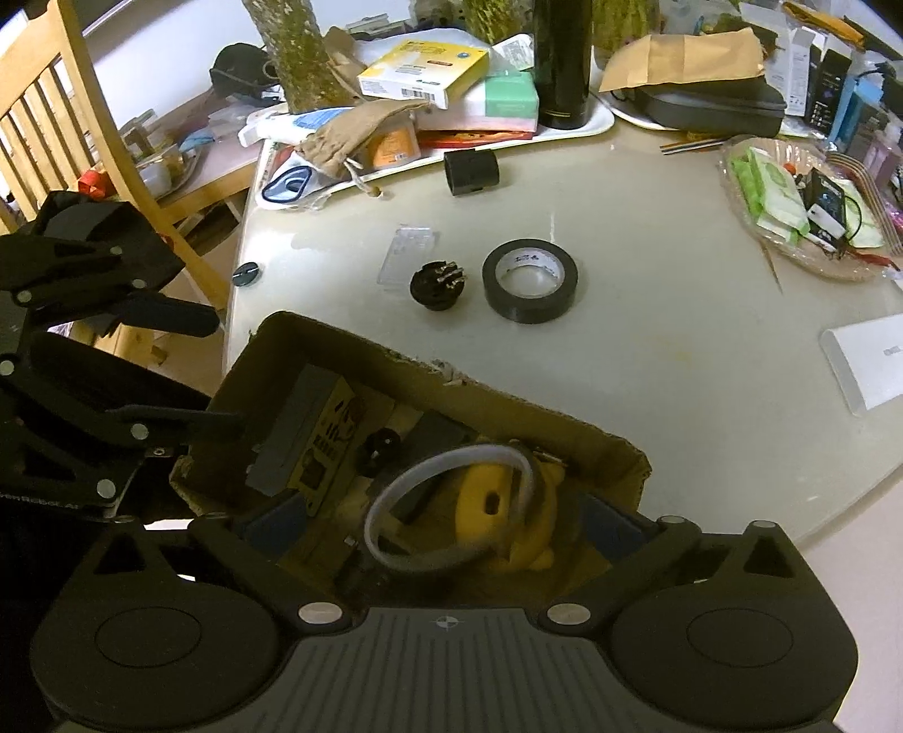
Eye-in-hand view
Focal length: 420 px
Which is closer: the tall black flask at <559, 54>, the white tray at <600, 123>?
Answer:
The tall black flask.
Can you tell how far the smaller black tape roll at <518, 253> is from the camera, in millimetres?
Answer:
321 mm.
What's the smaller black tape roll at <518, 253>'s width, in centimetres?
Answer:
7.1 cm.
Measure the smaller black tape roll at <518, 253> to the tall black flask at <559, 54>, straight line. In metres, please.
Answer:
0.255 m.
